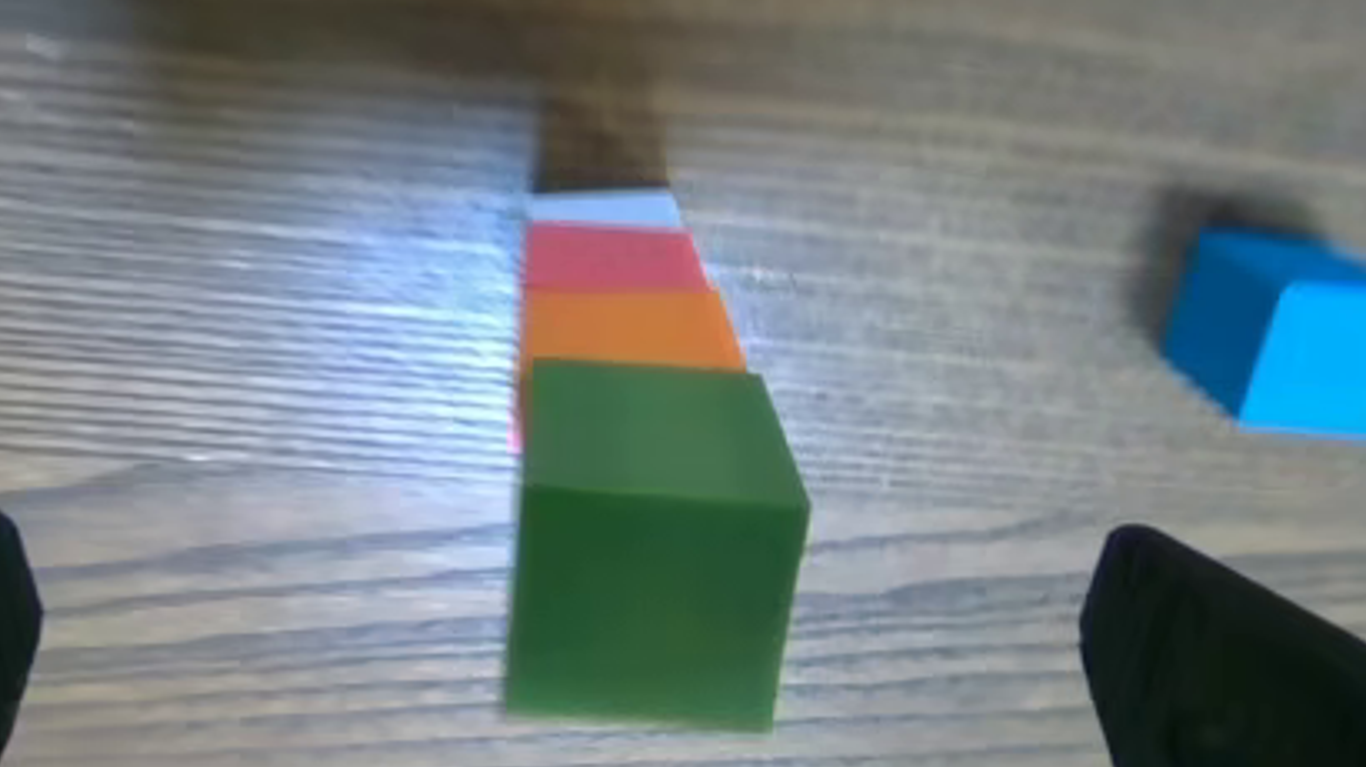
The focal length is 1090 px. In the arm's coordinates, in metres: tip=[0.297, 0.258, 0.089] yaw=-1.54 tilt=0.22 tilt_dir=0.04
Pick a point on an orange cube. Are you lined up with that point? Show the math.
Orange cube: at (628, 331)
Going straight down, the gripper lands at: (558, 579)
Offset right in the picture ≈ 0.007 m
Offset up in the picture ≈ 0.012 m
Picture right, in the arm's axes = (cos(yaw), sin(yaw)) = (cos(-1.54), sin(-1.54)) = (0.031, -1.000)
Picture up, in the arm's axes = (-sin(yaw), cos(yaw)) = (1.000, 0.031)
Move = offset right × picture right + offset up × picture up = 0.007 × (0.031, -1.000) + 0.012 × (1.000, 0.031) = (0.012, -0.007) m
Goal = tip + move = (0.297, 0.258) + (0.012, -0.007) = (0.309, 0.251) m
Length of the move = √(0.012² + (-0.007)²) = 0.014 m
Lined up (within 0.02 m)? 0.014 < 0.02, so yes
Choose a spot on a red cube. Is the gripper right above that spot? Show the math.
Red cube: at (604, 258)
Going straight down, the gripper lands at: (558, 579)
Offset right in the picture ≈ 0.005 m
Offset up in the picture ≈ 0.013 m
Picture right, in the arm's axes = (cos(yaw), sin(yaw)) = (cos(-1.54), sin(-1.54)) = (0.031, -1.000)
Picture up, in the arm's axes = (-sin(yaw), cos(yaw)) = (1.000, 0.031)
Move = offset right × picture right + offset up × picture up = 0.005 × (0.031, -1.000) + 0.013 × (1.000, 0.031) = (0.013, -0.005) m
Goal = tip + move = (0.297, 0.258) + (0.013, -0.005) = (0.310, 0.253) m
Length of the move = √(0.013² + (-0.005)²) = 0.014 m
Lined up (within 0.02 m)? 0.014 < 0.02, so yes
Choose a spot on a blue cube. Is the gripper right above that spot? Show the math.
Blue cube: at (1297, 331)
Going straight down, the gripper lands at: (558, 579)
Offset right in the picture ≈ 0.119 m
Offset up in the picture ≈ -0.002 m
Picture right, in the arm's axes = (cos(yaw), sin(yaw)) = (cos(-1.54), sin(-1.54)) = (0.031, -1.000)
Picture up, in the arm's axes = (-sin(yaw), cos(yaw)) = (1.000, 0.031)
Move = offset right × picture right + offset up × picture up = 0.119 × (0.031, -1.000) + (-0.002) × (1.000, 0.031) = (0.002, -0.119) m
Goal = tip + move = (0.297, 0.258) + (0.002, -0.119) = (0.299, 0.139) m
Length of the move = √(0.002² + (-0.119)²) = 0.119 m
Lined up (within 0.02 m)? 0.119 ≥ 0.02, so no
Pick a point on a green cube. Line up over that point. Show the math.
Green cube: at (654, 541)
Going straight down, the gripper lands at: (558, 579)
Offset right in the picture ≈ 0.009 m
Offset up in the picture ≈ 0.005 m
Picture right, in the arm's axes = (cos(yaw), sin(yaw)) = (cos(-1.54), sin(-1.54)) = (0.031, -1.000)
Picture up, in the arm's axes = (-sin(yaw), cos(yaw)) = (1.000, 0.031)
Move = offset right × picture right + offset up × picture up = 0.009 × (0.031, -1.000) + 0.005 × (1.000, 0.031) = (0.005, -0.009) m
Goal = tip + move = (0.297, 0.258) + (0.005, -0.009) = (0.302, 0.249) m
Length of the move = √(0.005² + (-0.009)²) = 0.010 m
Lined up before the move (within 0.02 m)? 0.010 < 0.02, so yes
